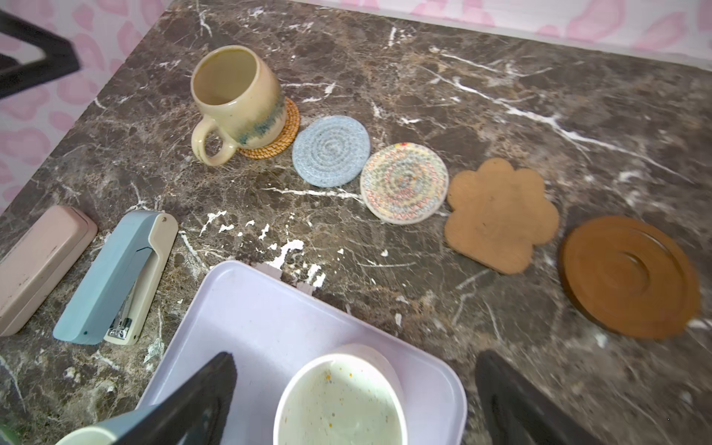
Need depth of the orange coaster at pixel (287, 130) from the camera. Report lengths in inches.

about 14.3 in

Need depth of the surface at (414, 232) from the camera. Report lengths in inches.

about 11.6 in

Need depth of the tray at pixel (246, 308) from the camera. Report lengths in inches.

about 11.5 in

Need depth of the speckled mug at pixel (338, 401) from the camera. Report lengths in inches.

about 9.8 in

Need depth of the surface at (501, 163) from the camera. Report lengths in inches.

about 11.7 in

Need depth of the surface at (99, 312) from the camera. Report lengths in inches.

about 10.3 in

